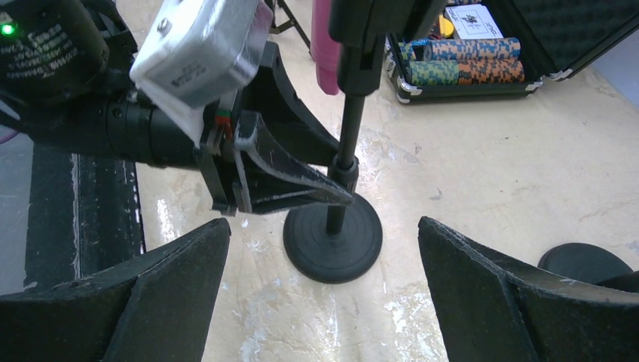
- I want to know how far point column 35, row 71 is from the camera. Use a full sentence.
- Along the camera's viewing axis, point column 35, row 71 is 14.4 cm out.
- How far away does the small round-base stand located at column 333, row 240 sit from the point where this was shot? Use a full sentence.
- The depth at the small round-base stand located at column 333, row 240 is 35.1 cm.
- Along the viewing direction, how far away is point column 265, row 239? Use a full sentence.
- In this image, the depth of point column 265, row 239 is roughly 36.3 cm.
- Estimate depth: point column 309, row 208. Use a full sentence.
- From the lens, point column 309, row 208 is about 36.6 cm away.
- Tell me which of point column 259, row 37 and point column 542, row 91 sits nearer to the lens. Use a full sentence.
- Measured from the camera, the closer of point column 259, row 37 and point column 542, row 91 is point column 259, row 37.
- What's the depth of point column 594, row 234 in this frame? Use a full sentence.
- The z-distance from the camera to point column 594, row 234 is 38.1 cm.
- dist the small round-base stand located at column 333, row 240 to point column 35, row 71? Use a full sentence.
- The direct distance between the small round-base stand located at column 333, row 240 and point column 35, row 71 works out to 27.2 cm.
